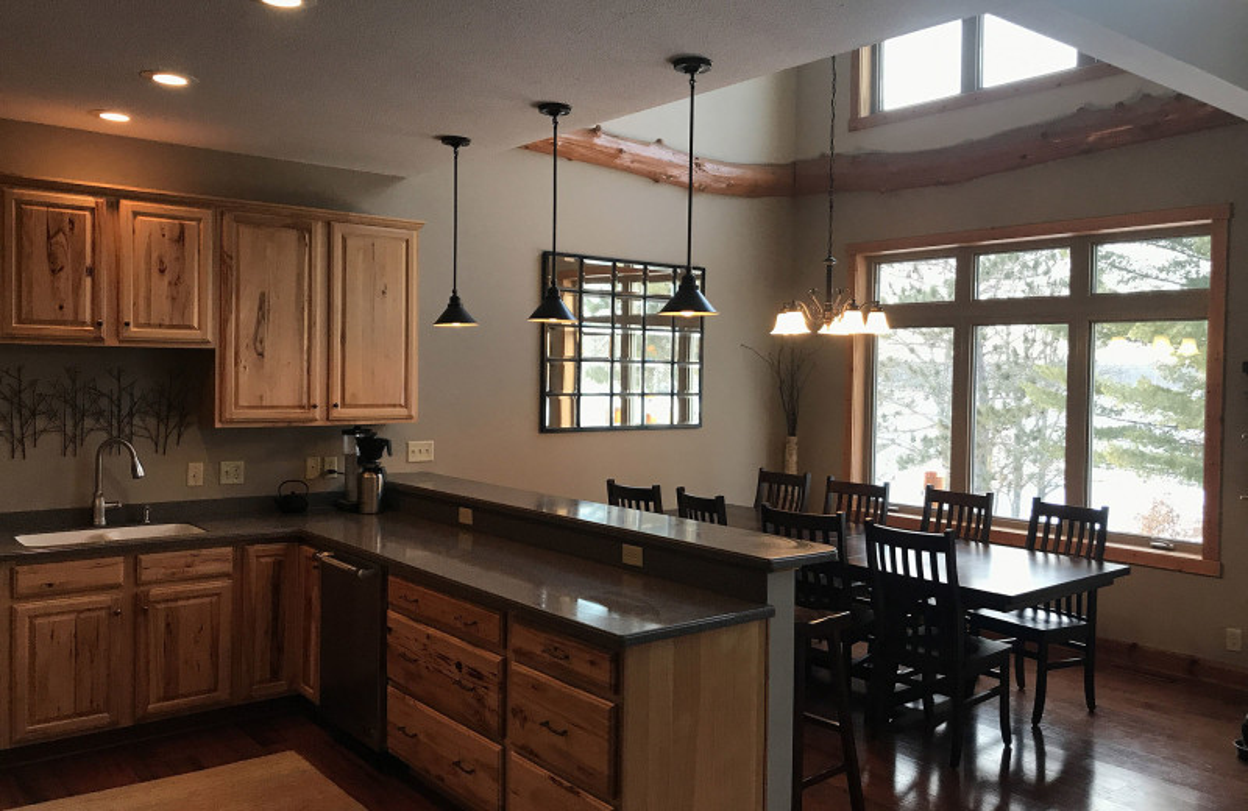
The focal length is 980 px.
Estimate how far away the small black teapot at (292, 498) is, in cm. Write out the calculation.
Edges: (291, 478), (291, 514)
Real size ≈ 16.9 cm
Size in pixels = 514 − 478 = 36 px
Depth = focal length × real size / size in pixels = 980 × 16.9 / 36 = 460.1 cm
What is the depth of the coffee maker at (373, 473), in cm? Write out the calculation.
Edges: (373, 432), (373, 514)
Real size ≈ 39.1 cm
Size in pixels = 514 − 432 = 82 px
Depth = focal length × real size / size in pixels = 980 × 39.1 / 82 = 467.3 cm
